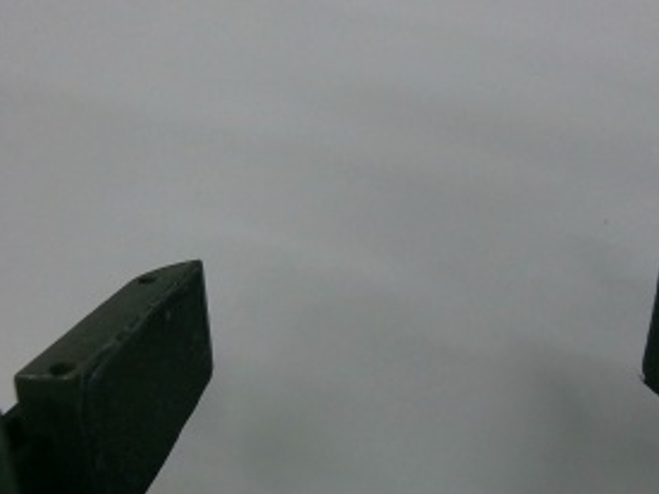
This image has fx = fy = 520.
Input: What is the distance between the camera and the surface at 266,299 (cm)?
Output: 12.8 cm
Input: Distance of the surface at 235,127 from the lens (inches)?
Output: 6.1 in
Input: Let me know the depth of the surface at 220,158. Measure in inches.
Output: 5.9 in
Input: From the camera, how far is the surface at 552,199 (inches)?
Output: 5.5 in
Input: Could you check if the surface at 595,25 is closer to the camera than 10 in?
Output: yes
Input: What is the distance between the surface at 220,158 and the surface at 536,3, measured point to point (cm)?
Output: 12.5 cm
